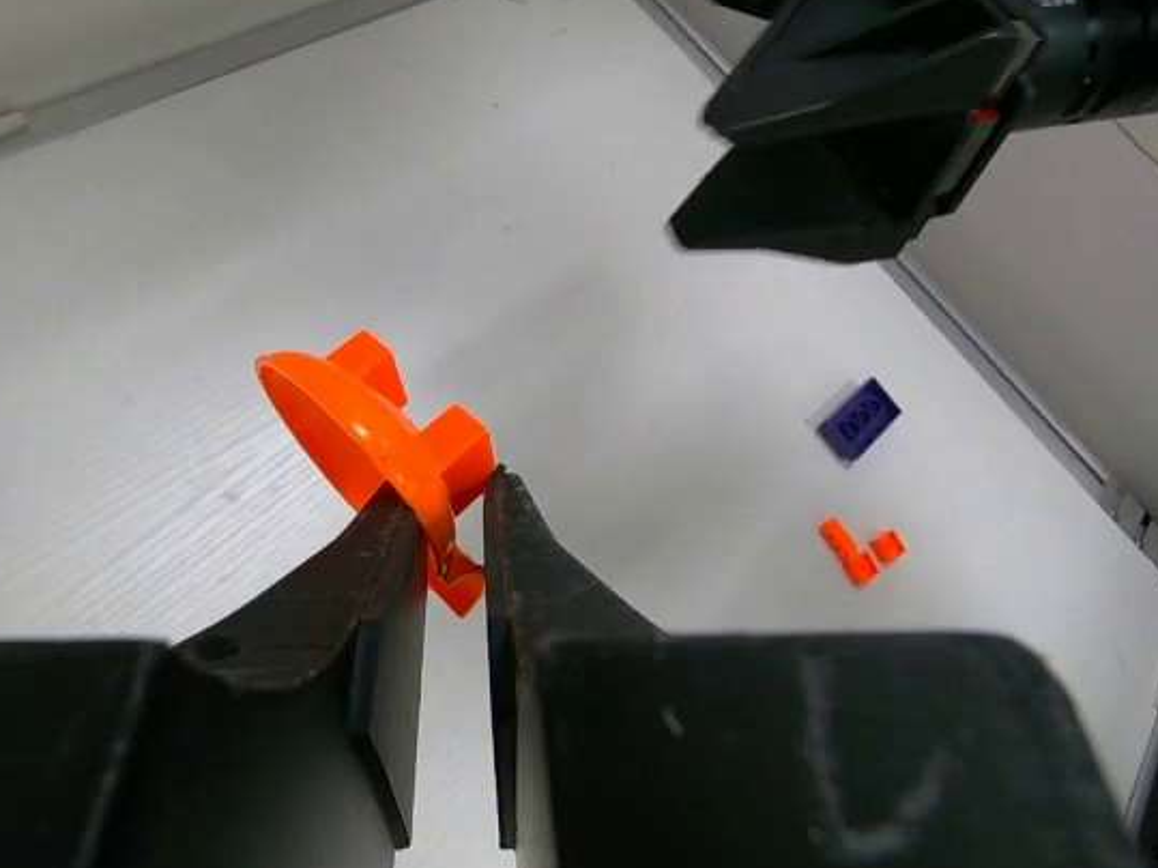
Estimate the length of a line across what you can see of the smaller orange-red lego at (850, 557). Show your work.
Real size ≈ 4.4 cm
Opposite edges: (823, 523), (870, 581)
Size in the image = sqrt((870 - 823)^2 + (581 - 523)^2) = 75 px
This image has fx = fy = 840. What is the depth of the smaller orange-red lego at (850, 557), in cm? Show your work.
Distance from the camera = focal length * real size / size in the image = 840 * 4.4 / 75 = 49.3 cm
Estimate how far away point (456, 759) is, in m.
0.38
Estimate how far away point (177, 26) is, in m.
0.48
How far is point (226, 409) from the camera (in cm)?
40.8
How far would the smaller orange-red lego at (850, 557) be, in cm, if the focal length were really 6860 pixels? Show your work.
Distance from the camera = focal length * real size / size in the image = 6860 * 4.4 / 75 = 402.5 cm
